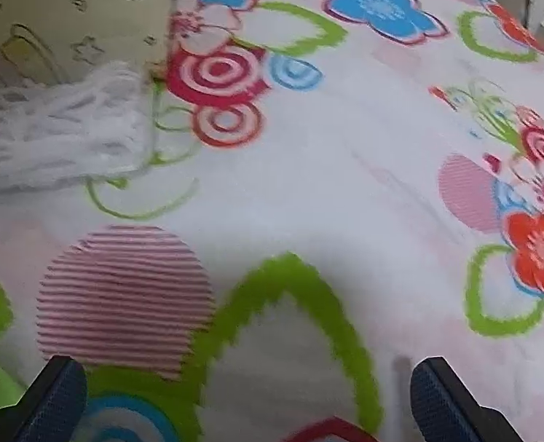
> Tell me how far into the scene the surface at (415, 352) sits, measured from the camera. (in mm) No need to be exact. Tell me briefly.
129 mm or so.
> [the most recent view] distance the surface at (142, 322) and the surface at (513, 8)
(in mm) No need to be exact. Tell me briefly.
My estimate is 897 mm.
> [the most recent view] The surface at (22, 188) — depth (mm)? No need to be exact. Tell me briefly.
Maybe 156 mm.
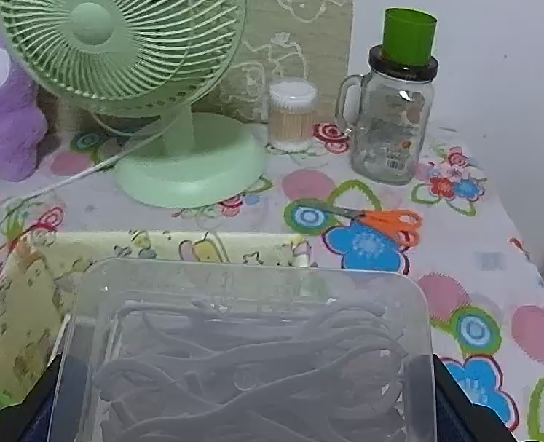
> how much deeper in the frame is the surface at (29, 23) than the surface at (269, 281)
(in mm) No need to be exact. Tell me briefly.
Roughly 180 mm.
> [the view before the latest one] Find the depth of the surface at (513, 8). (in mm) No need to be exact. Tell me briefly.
Depth: 713 mm.
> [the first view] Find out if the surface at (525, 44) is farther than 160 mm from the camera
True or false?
true
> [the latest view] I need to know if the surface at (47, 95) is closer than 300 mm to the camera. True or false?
false
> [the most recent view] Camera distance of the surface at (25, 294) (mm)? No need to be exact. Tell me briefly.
265 mm, roughly.
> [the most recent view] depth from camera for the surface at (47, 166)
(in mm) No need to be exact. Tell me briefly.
Its depth is about 508 mm.
